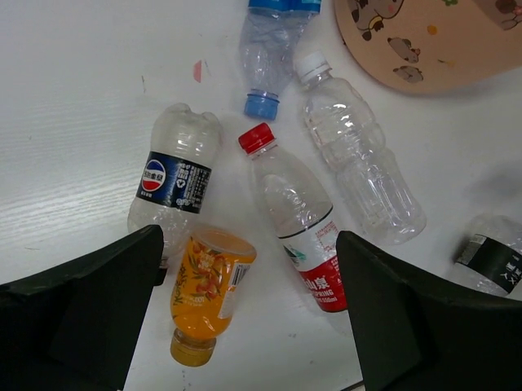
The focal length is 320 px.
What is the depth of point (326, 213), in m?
0.29
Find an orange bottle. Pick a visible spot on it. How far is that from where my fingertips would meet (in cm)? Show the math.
Where the fingertips would meet: at (247, 234), depth: about 14.9 cm
Orange bottle: at (218, 258), depth: about 25.4 cm
Ahead = object depth - fingertip depth = 25.4 - 14.9 = 10.5 cm
Right of the fingertips: about -2.8 cm
Down from the fingertips: about 3.1 cm
Straight-line distance = sqrt(ahead^2 + right^2 + down^2) = sqrt(10.5^2 + (-2.8)^2 + 3.1^2) = 11.3 cm
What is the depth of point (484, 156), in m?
0.42
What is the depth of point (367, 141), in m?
0.33
